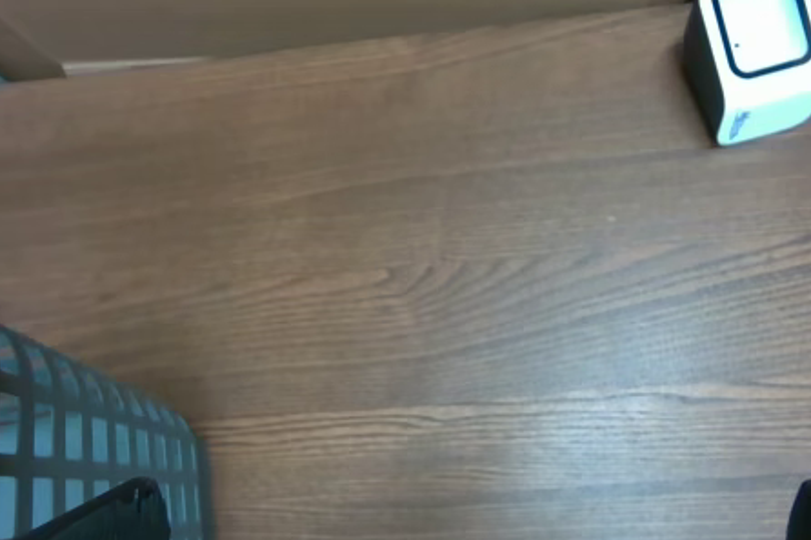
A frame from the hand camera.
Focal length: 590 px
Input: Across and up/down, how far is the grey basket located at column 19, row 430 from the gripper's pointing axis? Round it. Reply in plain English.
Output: Shift 8 in left and 4 in down.
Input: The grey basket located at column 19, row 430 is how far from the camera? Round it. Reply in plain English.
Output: 11 in or so.
